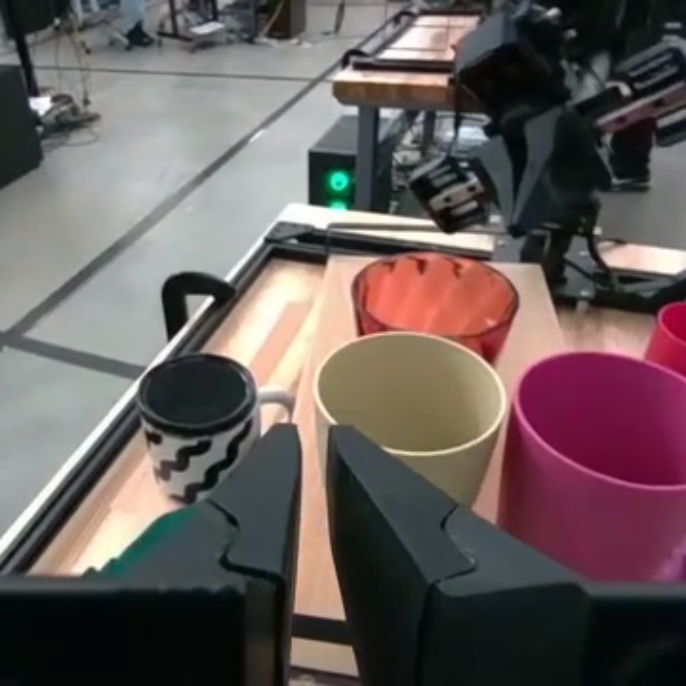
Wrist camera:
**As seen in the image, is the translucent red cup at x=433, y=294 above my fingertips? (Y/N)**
Y

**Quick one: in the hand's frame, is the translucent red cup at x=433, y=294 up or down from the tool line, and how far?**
down 37 mm

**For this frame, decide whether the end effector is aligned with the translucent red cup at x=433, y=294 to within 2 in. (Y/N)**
N

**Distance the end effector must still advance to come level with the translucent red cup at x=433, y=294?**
around 248 mm

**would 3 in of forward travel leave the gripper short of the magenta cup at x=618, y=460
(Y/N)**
Y

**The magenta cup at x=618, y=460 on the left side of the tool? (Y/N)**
N

